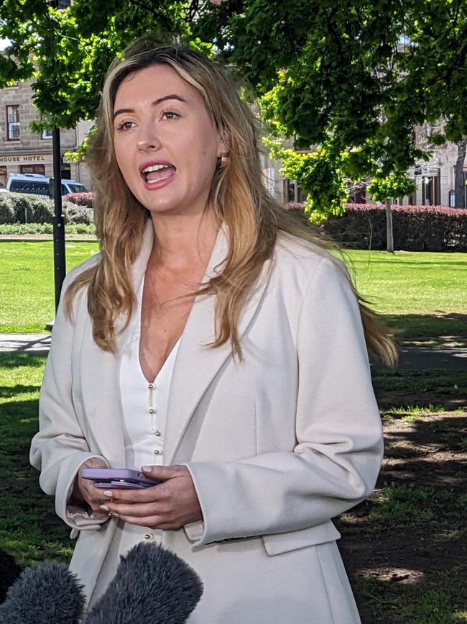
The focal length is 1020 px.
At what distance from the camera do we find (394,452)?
851cm

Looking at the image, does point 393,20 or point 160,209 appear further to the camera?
point 393,20

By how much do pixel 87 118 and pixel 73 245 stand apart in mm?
23939

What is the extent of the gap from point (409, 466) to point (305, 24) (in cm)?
483

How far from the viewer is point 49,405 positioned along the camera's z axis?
2.30 metres

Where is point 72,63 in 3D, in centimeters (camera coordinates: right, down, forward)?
(-185, -285, 1170)

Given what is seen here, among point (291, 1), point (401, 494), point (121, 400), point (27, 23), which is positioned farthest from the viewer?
point (27, 23)

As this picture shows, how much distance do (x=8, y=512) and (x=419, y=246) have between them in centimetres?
3824

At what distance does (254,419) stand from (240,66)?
27.4 ft

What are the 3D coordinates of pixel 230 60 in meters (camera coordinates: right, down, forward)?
(-0.03, -2.45, 9.95)

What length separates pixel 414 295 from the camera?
79.2ft

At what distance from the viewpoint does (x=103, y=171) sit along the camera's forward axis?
2.51 meters

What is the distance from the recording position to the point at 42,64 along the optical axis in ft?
39.4

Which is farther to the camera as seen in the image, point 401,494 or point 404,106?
point 404,106

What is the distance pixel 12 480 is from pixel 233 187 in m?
5.95

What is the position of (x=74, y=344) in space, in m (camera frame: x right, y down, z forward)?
(-0.36, 0.07, 2.29)

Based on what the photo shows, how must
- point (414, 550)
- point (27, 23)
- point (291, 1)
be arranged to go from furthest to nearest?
point (27, 23) → point (291, 1) → point (414, 550)

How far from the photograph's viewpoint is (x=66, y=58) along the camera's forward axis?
11727mm

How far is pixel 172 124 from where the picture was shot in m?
2.24

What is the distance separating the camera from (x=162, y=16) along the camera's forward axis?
37.0 feet

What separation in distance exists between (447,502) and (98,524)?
5.30 metres

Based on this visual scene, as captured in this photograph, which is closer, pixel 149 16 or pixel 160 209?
pixel 160 209

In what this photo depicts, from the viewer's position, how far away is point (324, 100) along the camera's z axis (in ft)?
39.0
